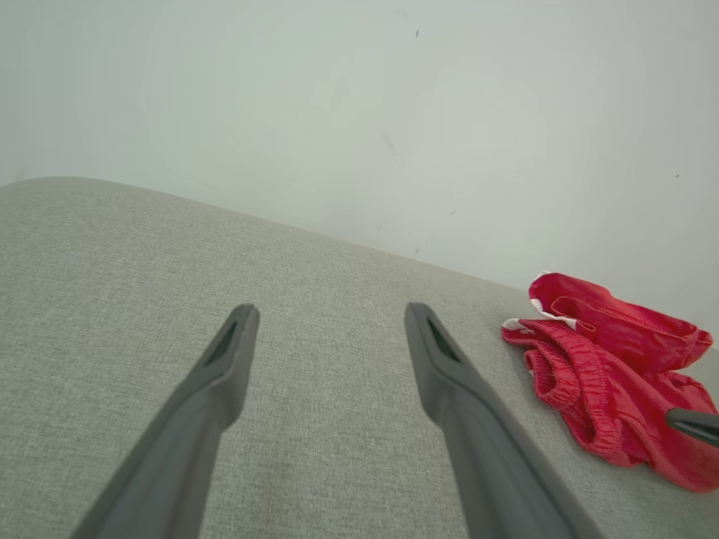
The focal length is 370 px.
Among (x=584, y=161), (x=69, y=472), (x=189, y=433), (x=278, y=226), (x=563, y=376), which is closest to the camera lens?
(x=189, y=433)

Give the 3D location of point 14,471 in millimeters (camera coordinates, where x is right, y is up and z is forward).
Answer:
(-141, -84, 133)

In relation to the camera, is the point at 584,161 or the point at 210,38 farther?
the point at 584,161

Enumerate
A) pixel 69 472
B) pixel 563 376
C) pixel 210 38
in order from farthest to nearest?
1. pixel 210 38
2. pixel 563 376
3. pixel 69 472

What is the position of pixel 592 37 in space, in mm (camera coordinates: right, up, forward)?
(319, 319, 517)

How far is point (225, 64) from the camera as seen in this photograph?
51.3cm

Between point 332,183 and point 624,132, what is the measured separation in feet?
1.497

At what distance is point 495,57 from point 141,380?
0.582m

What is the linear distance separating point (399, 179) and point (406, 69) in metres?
0.164

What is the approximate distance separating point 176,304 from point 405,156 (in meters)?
0.460

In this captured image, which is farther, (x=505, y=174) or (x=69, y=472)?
(x=505, y=174)

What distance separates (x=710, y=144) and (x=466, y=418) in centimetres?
77.9

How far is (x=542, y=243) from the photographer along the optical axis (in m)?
0.685

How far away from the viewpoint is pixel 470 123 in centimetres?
57.6

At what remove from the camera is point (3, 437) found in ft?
0.458

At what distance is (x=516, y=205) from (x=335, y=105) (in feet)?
1.131

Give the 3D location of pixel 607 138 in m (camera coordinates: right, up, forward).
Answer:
(0.381, 0.202, 0.592)

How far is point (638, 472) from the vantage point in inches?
9.87

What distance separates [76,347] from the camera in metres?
0.186

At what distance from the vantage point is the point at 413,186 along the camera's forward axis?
2.049 feet

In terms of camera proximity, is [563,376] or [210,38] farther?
[210,38]

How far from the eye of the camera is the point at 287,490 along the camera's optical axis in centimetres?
16.7

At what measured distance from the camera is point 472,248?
0.689 metres
